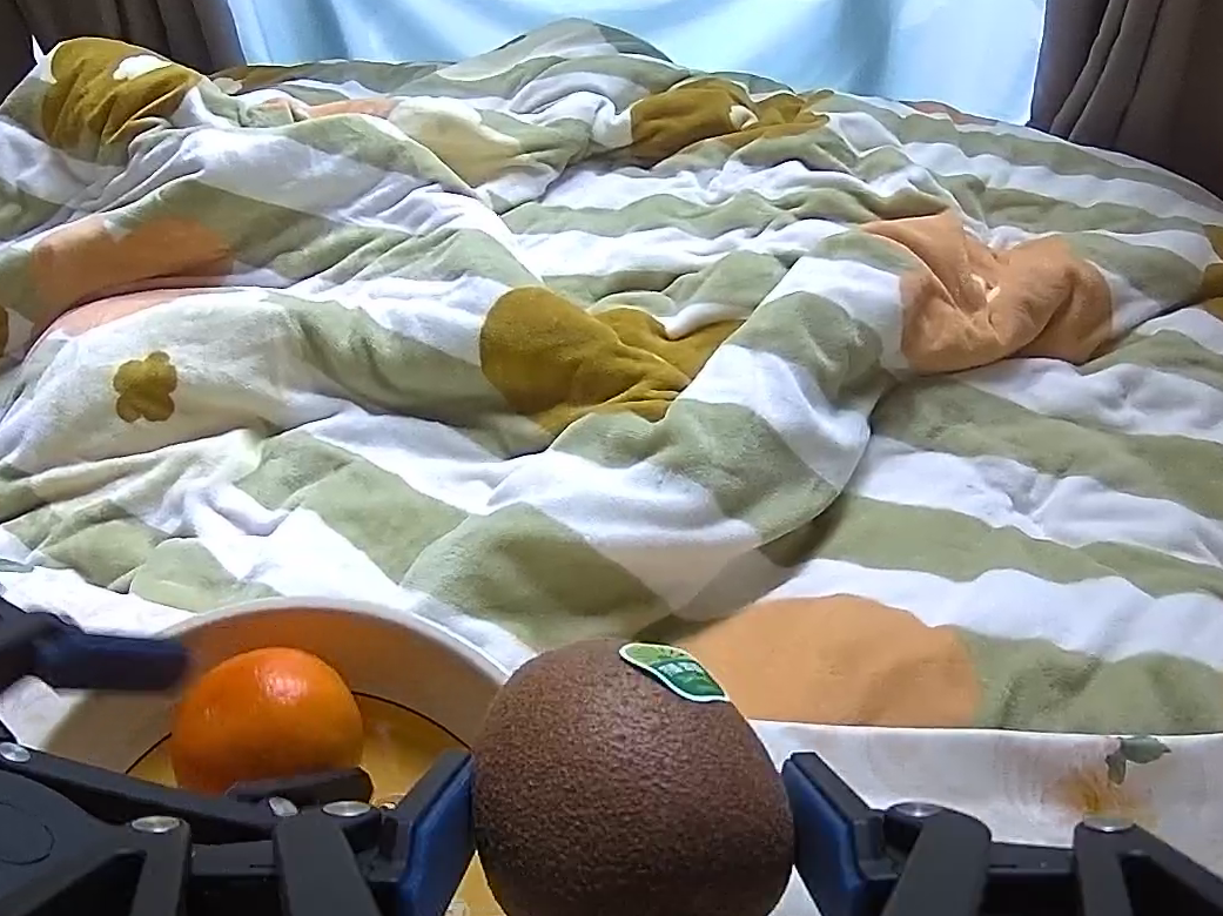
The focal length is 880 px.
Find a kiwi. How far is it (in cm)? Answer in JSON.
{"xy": [630, 812], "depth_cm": 11.1}
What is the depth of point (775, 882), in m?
0.116
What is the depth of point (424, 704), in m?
0.252
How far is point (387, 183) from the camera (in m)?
0.752
